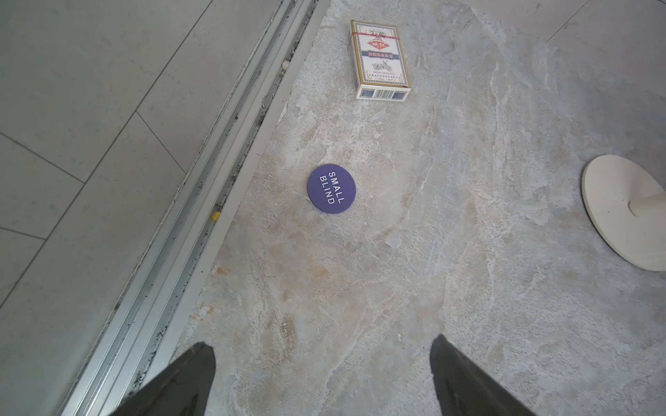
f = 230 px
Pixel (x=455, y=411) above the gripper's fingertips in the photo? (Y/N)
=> N
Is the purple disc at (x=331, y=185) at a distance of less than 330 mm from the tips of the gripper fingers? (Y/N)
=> Y
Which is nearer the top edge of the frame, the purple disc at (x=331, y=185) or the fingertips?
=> the purple disc at (x=331, y=185)
